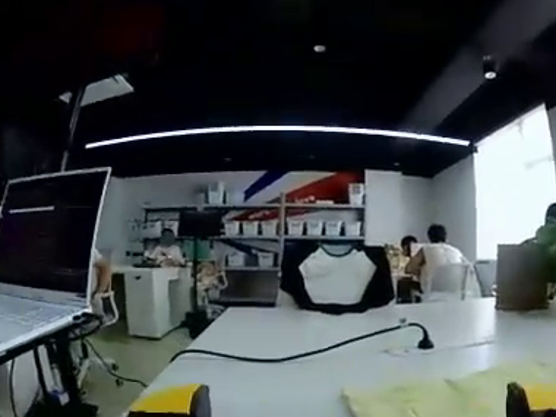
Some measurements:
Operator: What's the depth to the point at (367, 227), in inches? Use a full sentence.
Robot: Looking through the camera, the point at (367, 227) is about 206.6 in away.
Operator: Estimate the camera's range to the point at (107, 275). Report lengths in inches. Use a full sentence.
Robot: Seen from the camera, the point at (107, 275) lies at a depth of 79.7 in.
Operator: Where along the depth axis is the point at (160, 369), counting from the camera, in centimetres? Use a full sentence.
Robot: From the lens, the point at (160, 369) is about 227.9 cm away.
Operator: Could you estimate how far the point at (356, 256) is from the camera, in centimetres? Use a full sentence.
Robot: The camera sees the point at (356, 256) at a depth of 129.4 cm.
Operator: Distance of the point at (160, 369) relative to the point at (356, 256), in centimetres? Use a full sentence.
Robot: The direct distance between the point at (356, 256) and the point at (160, 369) works out to 206.7 cm.
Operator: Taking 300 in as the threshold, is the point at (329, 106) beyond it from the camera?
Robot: No.
